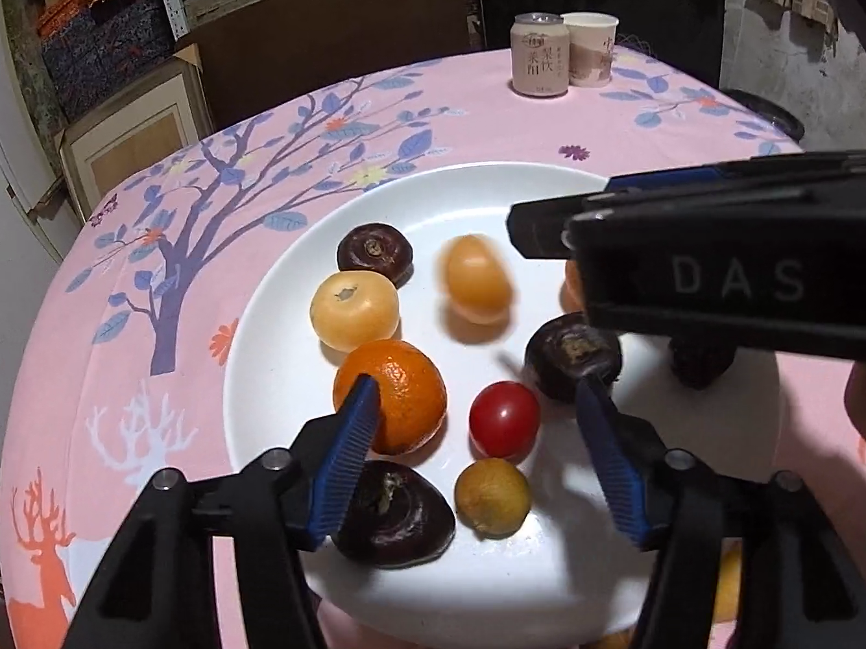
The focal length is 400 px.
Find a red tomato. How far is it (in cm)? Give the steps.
Position in the image: (506, 410)
Edge pixels: (469, 419), (539, 419)
Size in pixels = 539 - 469 = 70 px
Physical size: about 2.6 cm
Distance = focal length * physical size / size in pixels = 400 * 2.6 / 70 = 14.9 cm
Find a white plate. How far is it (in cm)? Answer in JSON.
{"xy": [560, 583], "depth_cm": 11.3}
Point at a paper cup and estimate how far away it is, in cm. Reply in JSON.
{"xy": [592, 33], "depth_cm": 36.3}
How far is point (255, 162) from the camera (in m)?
0.365
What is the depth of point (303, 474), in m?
0.073
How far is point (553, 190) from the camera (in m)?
0.243
